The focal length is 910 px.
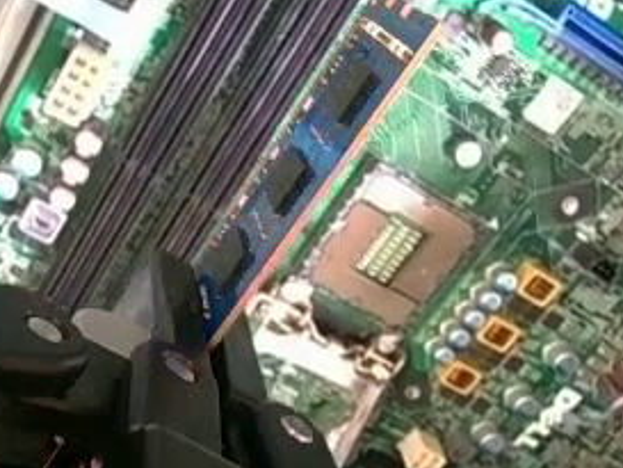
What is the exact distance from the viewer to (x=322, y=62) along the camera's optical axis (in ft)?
0.833

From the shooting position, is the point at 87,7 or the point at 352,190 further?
the point at 352,190

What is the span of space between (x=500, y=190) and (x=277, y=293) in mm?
71

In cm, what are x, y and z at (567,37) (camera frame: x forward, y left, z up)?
(25.7, -6.5, 5.0)

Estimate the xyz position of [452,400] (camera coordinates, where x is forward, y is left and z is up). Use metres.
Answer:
(0.307, -0.046, -0.055)

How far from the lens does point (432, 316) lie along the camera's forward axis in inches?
11.56

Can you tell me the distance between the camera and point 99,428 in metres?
0.106

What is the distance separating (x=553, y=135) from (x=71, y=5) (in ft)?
0.460

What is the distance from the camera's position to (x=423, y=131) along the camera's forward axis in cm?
27.0

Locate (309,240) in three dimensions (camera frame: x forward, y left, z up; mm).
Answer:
(279, 1, -2)

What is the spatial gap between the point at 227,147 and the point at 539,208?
0.096 m

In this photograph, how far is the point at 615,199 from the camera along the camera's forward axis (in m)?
0.288

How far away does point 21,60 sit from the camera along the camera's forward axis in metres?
0.253

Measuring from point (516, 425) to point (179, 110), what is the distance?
0.518 ft

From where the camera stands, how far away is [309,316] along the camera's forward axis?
28.2cm

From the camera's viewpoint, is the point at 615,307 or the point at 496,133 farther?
the point at 615,307

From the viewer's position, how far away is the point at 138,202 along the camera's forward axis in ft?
0.850

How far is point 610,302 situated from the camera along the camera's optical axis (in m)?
0.301

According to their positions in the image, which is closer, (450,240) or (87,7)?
(87,7)

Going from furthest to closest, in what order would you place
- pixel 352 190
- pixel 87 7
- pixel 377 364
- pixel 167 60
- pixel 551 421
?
pixel 551 421
pixel 377 364
pixel 352 190
pixel 167 60
pixel 87 7

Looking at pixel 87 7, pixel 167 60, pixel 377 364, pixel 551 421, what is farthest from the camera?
pixel 551 421

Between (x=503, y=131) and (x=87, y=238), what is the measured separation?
0.123 meters

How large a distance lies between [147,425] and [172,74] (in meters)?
0.166
